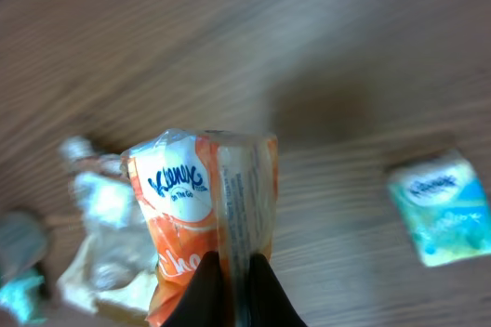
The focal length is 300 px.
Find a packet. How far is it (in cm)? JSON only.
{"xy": [204, 173], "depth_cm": 7.9}
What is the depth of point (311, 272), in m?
0.280
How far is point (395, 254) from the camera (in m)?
0.255
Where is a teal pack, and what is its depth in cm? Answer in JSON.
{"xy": [435, 187], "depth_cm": 20.4}
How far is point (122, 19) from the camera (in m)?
0.240
